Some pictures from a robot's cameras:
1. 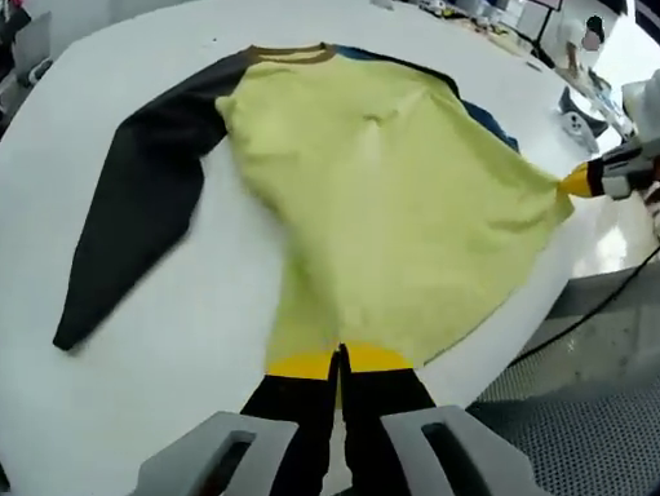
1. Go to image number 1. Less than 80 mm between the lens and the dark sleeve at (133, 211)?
No
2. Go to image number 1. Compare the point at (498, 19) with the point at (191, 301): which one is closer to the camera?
The point at (191, 301) is the nearer one.
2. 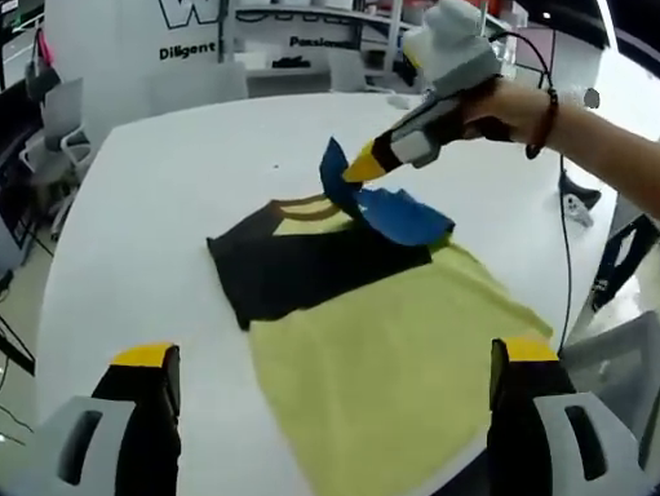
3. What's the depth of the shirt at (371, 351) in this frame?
Its depth is about 281 mm.
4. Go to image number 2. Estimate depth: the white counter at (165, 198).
Around 435 mm.
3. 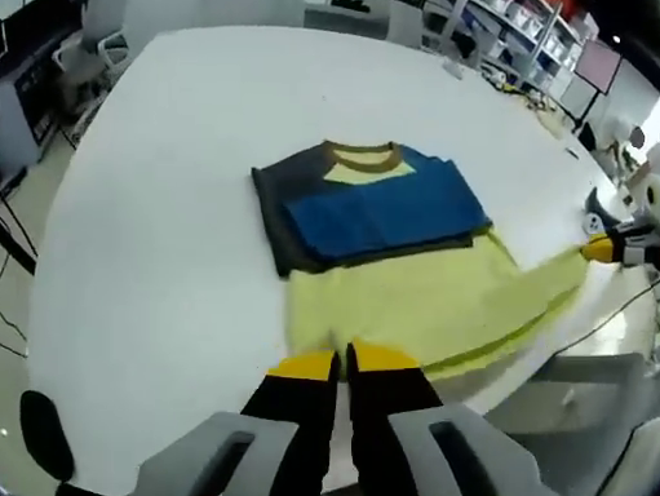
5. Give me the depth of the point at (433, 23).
Close to 2104 mm.
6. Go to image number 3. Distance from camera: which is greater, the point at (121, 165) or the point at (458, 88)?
The point at (458, 88) is further.
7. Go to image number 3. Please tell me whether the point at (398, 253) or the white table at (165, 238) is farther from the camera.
That's the point at (398, 253).
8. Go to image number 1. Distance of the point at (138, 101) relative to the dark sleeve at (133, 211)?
Around 187 mm, point to point.
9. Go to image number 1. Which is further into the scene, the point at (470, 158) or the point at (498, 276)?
The point at (470, 158), I'd say.
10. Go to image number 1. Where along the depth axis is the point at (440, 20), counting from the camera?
The point at (440, 20) sits about 782 mm away.
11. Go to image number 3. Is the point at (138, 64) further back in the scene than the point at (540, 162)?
No
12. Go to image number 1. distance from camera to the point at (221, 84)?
About 255 mm from the camera.
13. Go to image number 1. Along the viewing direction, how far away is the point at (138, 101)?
Approximately 242 mm.
